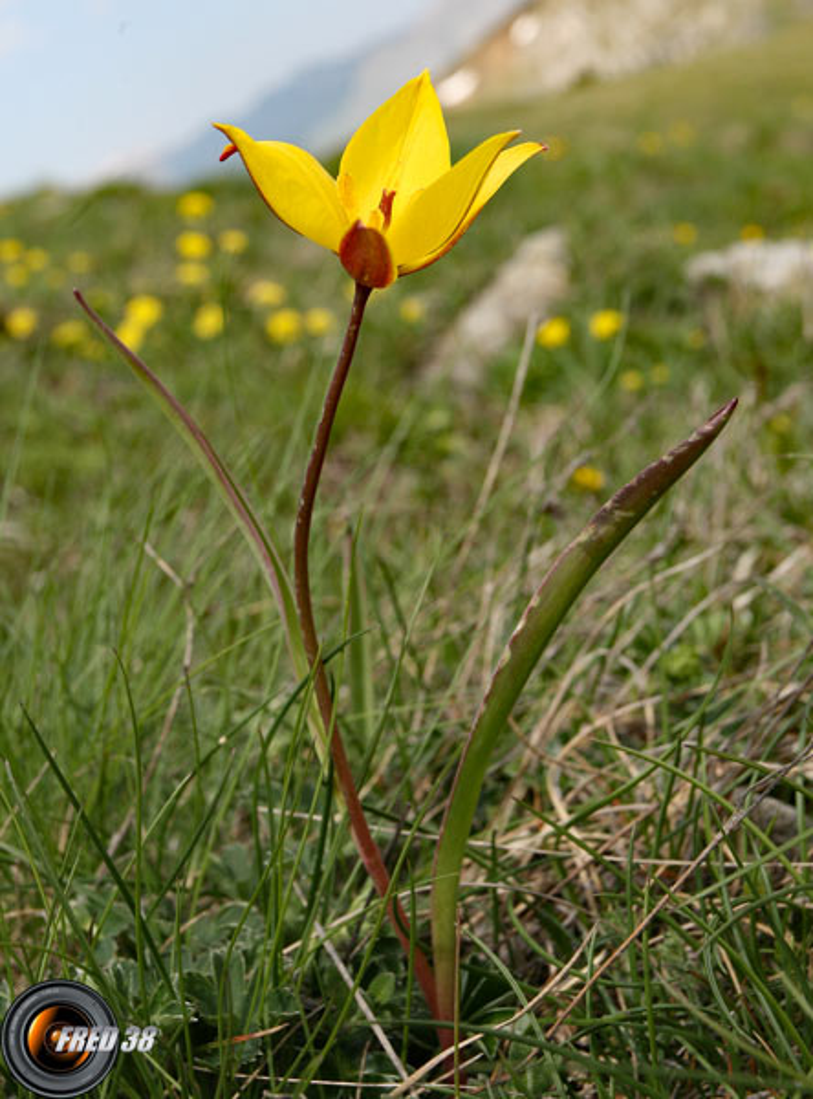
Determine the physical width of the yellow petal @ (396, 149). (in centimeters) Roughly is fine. 2 cm
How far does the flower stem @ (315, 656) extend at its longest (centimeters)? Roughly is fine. 15 cm
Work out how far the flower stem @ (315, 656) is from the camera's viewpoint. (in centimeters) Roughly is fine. 29 cm
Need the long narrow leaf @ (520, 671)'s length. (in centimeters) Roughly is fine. 13 cm
